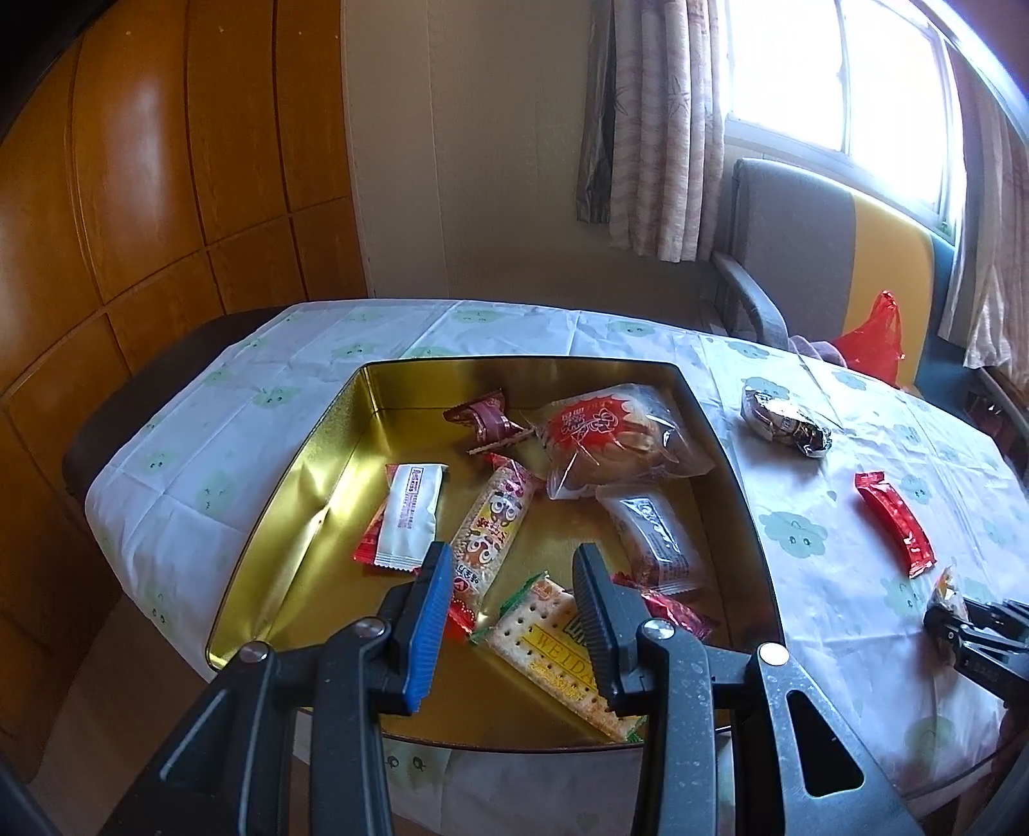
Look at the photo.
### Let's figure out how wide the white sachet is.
around 3.5 cm

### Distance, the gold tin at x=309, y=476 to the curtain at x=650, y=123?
around 113.6 cm

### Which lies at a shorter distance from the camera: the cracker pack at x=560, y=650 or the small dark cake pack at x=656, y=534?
the cracker pack

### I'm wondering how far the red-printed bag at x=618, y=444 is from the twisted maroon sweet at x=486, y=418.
around 9.8 cm

